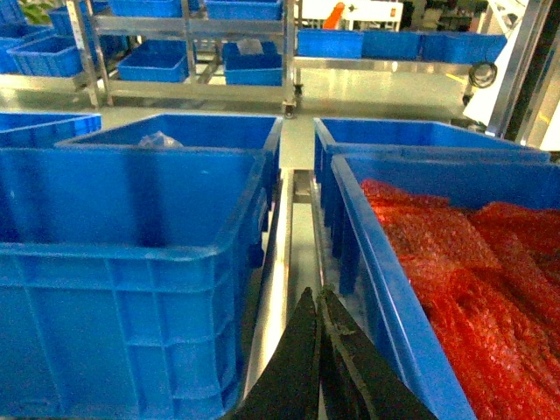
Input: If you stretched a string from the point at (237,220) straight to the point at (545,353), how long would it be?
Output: 28.9 centimetres
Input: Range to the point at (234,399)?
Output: 31.3 centimetres
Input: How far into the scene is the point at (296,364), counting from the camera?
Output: 6.9 centimetres
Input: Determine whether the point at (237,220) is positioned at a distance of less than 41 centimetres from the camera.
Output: yes
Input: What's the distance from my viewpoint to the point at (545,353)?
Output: 30.1 centimetres
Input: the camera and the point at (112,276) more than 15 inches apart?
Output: no
